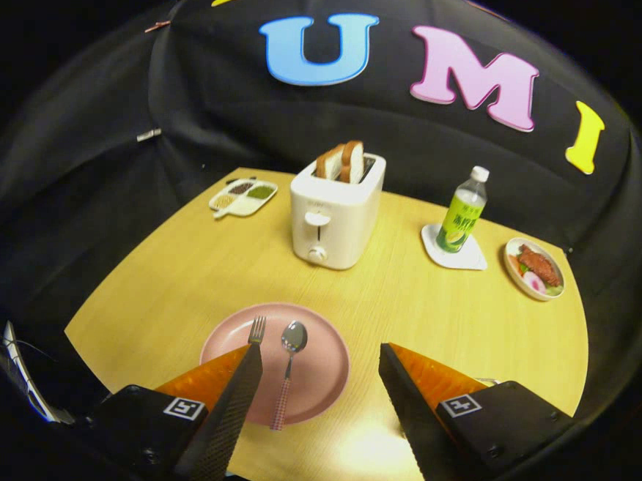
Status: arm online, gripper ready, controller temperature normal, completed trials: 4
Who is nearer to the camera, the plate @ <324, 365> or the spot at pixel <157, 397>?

The spot at pixel <157, 397> is closest.

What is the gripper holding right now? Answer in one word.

Nothing

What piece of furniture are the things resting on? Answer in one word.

Table

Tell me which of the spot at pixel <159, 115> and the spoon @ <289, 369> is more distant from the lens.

The spot at pixel <159, 115> is the farther one.

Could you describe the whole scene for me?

A light wooden table holds a white toaster with bread in it, a pink plate with a fork and a spoon, a divided dish, a bottle with a green label and a bowl of food. Behind it hangs a dark cloth decorated with large colorful letters. The two jaws of a gripper reach in from the bottom of the view.

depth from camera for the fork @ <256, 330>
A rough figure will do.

31 centimetres, roughly.

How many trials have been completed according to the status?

The status says 4 trials have been completed.

